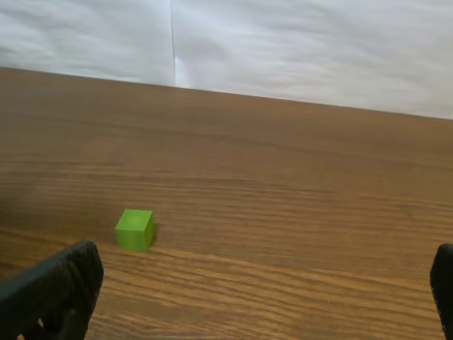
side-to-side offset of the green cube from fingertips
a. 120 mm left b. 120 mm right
a

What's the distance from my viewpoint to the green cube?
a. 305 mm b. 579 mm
a

